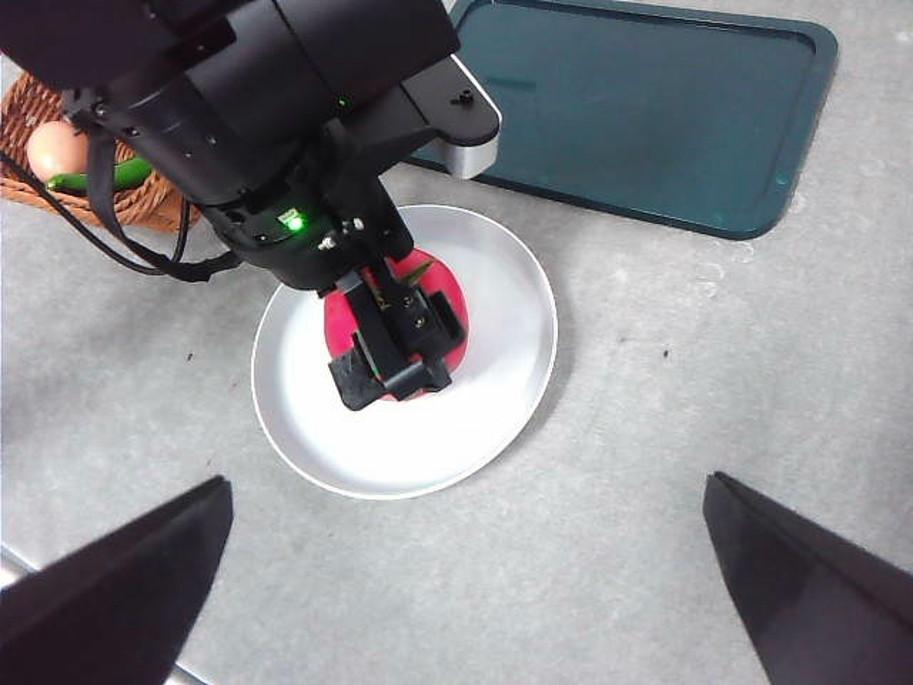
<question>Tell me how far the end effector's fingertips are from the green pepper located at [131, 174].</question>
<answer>0.44 metres.</answer>
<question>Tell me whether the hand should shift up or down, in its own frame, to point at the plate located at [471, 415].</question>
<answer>Down.</answer>
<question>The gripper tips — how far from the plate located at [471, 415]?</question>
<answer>0.24 metres.</answer>
